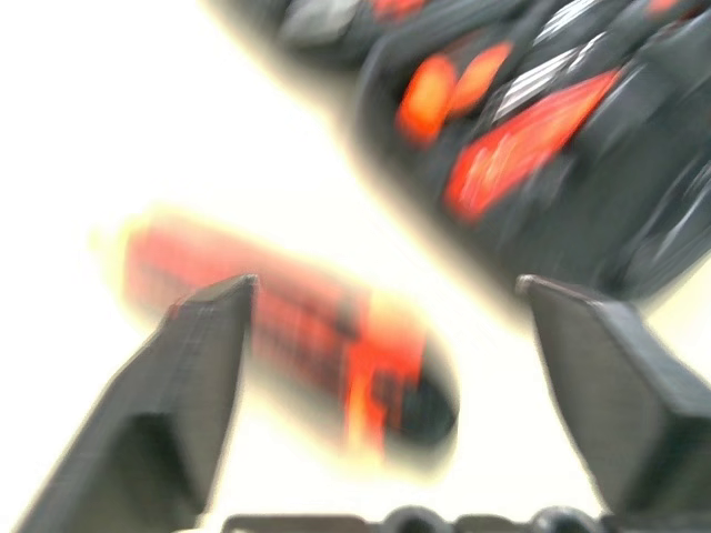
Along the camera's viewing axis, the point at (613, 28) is 22cm out.
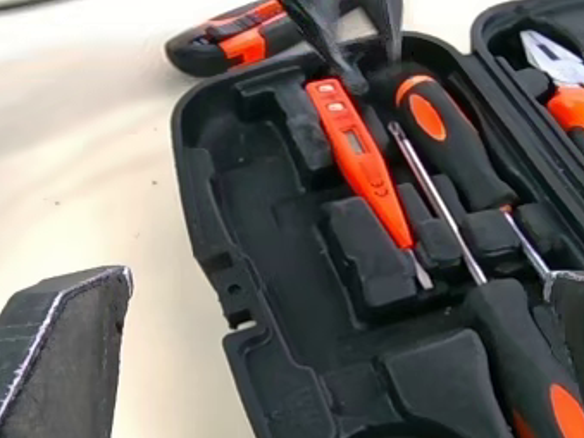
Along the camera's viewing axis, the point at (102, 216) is 31cm out.
